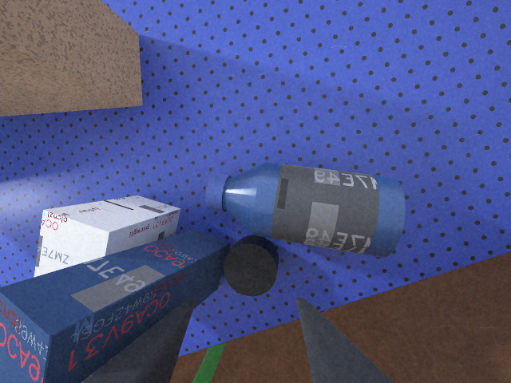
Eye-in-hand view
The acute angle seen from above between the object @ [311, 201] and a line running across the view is 7°.
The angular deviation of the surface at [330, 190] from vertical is 58°.
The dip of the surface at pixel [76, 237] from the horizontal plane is 0°.
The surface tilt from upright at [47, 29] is 0°.
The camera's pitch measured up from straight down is 11°.
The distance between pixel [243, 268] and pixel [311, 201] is 8.8cm.
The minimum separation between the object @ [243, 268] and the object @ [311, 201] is 1.1cm.
